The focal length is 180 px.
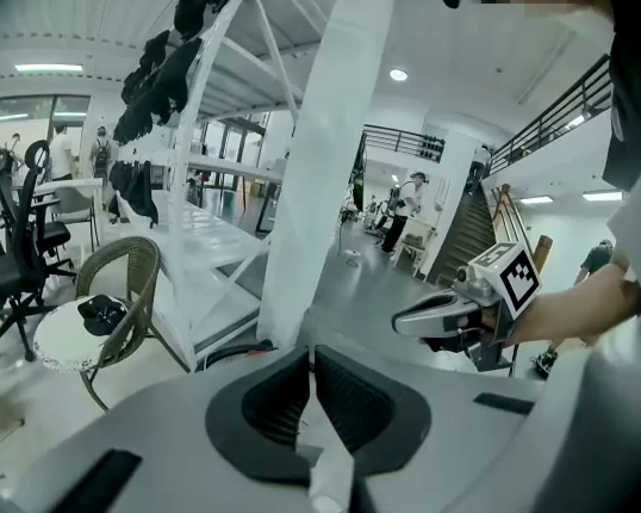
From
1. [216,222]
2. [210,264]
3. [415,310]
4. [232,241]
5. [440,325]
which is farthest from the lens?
[216,222]

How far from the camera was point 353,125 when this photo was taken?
0.645 m

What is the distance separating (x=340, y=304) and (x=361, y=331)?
0.267 m

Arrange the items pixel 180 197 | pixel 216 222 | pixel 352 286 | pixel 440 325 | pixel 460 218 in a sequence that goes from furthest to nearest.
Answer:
pixel 460 218, pixel 352 286, pixel 216 222, pixel 180 197, pixel 440 325

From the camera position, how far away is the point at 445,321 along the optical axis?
0.177 metres

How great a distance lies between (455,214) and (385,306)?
204.4 cm

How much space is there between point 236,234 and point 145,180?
1.900 ft

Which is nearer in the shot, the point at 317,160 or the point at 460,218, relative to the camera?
the point at 317,160

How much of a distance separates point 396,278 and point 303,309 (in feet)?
5.274

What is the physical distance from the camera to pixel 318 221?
2.510 ft

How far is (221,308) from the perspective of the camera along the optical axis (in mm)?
987

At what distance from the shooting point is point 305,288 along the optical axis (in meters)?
0.926

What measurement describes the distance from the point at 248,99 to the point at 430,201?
3096mm

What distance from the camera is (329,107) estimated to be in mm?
592

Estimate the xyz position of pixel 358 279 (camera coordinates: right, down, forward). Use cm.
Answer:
(38.8, 23.8, 182.6)

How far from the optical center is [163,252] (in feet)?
1.675

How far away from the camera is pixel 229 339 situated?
88.4 cm

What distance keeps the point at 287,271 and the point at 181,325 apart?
0.529 meters

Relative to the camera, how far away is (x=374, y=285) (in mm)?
1817

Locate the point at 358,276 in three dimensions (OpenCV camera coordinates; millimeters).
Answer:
(402, 209, 1897)

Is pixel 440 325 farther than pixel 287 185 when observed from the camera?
No

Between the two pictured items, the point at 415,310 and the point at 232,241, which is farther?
the point at 232,241

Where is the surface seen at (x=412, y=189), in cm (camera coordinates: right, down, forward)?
(161.5, -117.0, 287.1)
